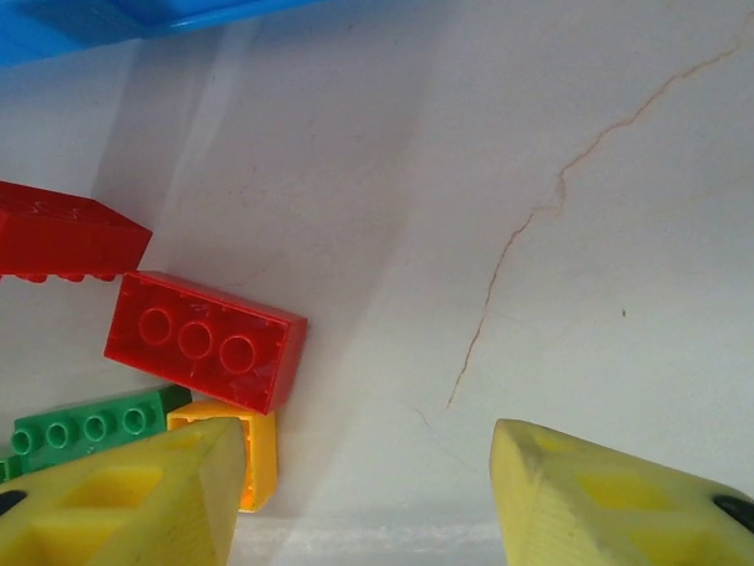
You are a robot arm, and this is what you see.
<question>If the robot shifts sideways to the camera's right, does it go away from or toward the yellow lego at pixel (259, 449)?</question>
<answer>away from</answer>
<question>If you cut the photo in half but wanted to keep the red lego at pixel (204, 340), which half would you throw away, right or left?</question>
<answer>right</answer>
